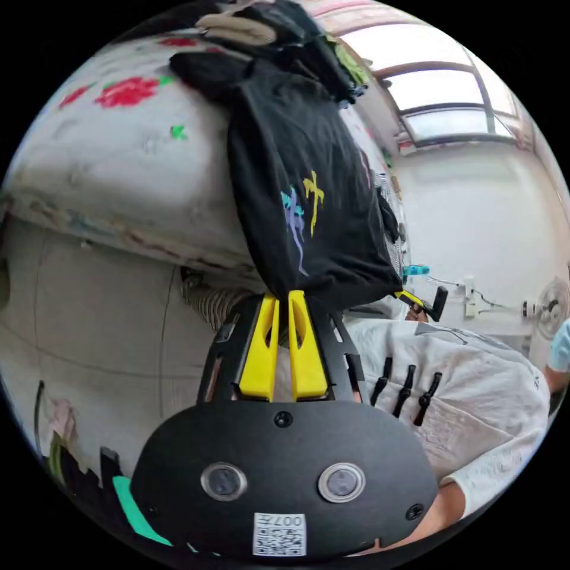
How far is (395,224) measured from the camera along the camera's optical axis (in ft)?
3.008

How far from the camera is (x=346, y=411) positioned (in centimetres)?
4.7

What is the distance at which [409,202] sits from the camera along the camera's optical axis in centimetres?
171.8

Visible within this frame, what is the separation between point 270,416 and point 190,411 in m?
0.030

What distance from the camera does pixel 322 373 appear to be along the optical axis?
0.068m

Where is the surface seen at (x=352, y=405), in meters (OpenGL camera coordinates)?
(0.024, -0.042, -0.049)

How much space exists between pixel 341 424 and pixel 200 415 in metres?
0.049

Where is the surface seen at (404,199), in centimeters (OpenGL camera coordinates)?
(161.5, 123.5, -177.0)

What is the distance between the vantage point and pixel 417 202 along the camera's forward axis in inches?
64.24

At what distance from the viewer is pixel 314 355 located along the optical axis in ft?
0.247

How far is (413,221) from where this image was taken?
1.686 m

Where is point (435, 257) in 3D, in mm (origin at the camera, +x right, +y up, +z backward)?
(1714, 370, -1457)

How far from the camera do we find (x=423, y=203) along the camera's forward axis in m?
1.564

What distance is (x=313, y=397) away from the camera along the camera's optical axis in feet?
0.201
